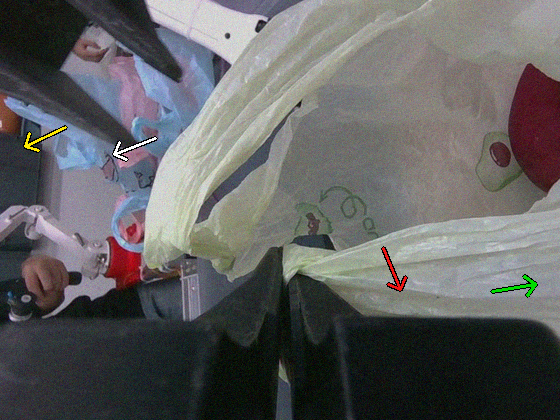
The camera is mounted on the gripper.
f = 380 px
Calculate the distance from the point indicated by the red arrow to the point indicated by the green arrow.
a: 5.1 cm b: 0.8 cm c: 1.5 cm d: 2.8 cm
a
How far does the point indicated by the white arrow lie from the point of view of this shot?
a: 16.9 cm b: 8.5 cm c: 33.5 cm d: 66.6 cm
d
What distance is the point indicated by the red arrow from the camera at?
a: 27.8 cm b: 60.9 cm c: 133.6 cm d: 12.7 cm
d
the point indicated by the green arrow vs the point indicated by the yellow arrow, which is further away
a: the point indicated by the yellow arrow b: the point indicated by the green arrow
a
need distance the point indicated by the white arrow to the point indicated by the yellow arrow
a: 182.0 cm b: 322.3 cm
a
